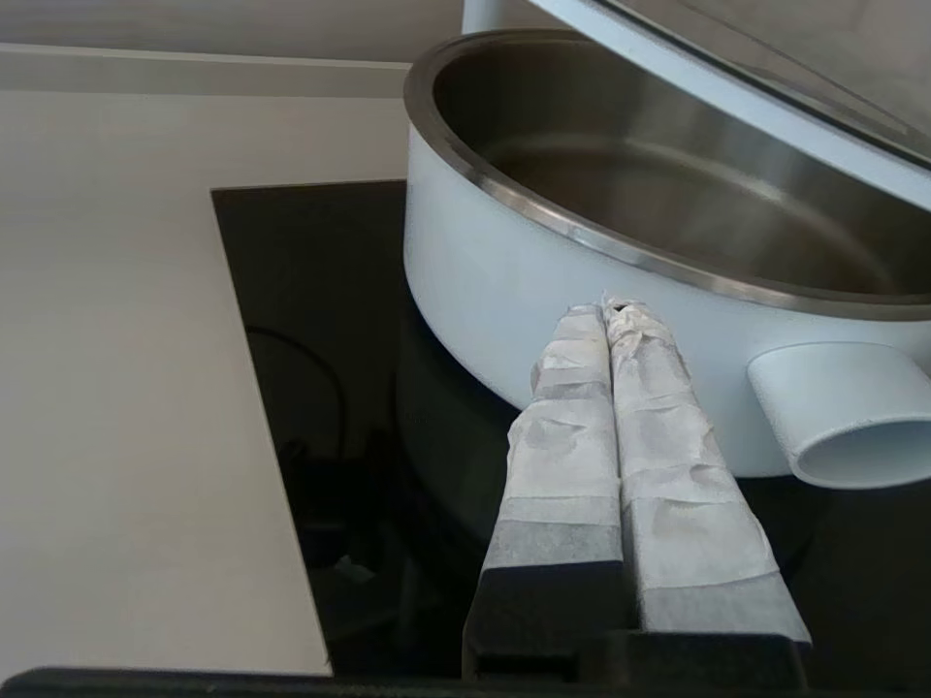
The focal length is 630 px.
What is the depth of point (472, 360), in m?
0.300
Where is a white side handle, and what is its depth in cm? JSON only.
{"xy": [835, 413], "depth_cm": 20.8}
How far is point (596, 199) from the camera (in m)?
0.455
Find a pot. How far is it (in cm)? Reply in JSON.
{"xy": [597, 187], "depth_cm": 46.1}
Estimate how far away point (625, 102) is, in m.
0.462
